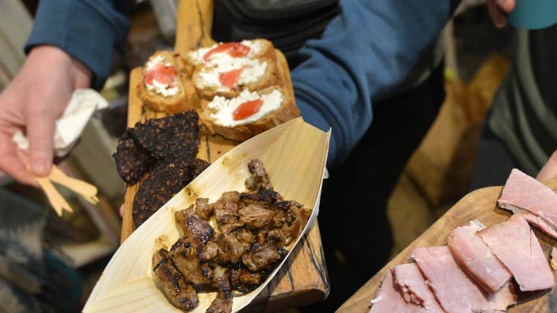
Q1. Distance of the toasted bread seen at column 251, row 121 from the lens in inches? Tell me briefly.
A1. Maybe 20.8 inches.

Q2. is the surface at column 219, row 301 behind the surface at column 307, row 24 depth-wise
A2. No

Q3. What's the distance to the surface at column 161, row 156 from the camera position in inches? Tell me briefly.
A3. 20.7 inches or so.

Q4. What's the length of the vector from the surface at column 307, row 24 to the toasted bread seen at column 251, row 121 in inches? Tell me briefly.
A4. approx 5.1 inches

Q5. Can you estimate how far the surface at column 264, row 79 is from the surface at column 219, row 301 in inches? Tell me briefly.
A5. Roughly 8.4 inches in a straight line.

Q6. Has the surface at column 264, row 79 got more than 8.6 inches of space between it and the camera?
A6. Yes

